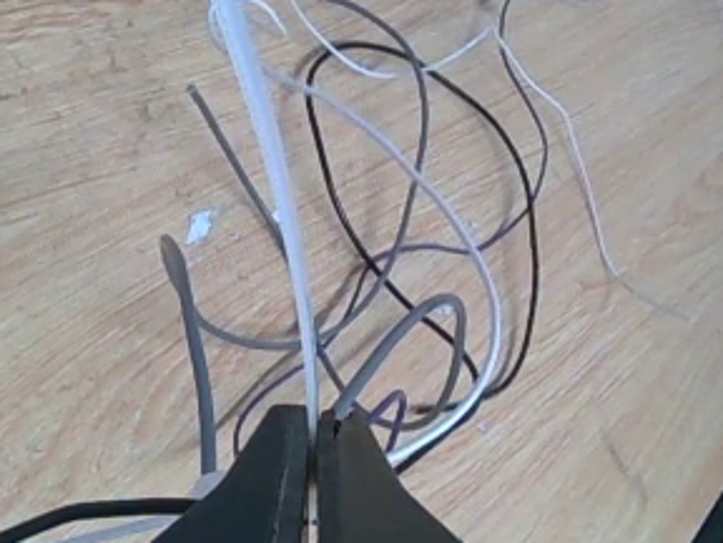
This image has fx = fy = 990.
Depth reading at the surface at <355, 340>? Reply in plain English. From where the picture was taken, the surface at <355, 340> is about 375 mm away.
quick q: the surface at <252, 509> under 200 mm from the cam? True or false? true
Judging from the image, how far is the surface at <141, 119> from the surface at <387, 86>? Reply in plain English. Measured point to point, the surface at <141, 119> and the surface at <387, 86> are 126 mm apart.
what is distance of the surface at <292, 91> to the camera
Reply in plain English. The surface at <292, 91> has a depth from the camera of 395 mm.
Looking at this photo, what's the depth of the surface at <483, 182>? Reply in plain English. The distance from the camera to the surface at <483, 182> is 452 mm.
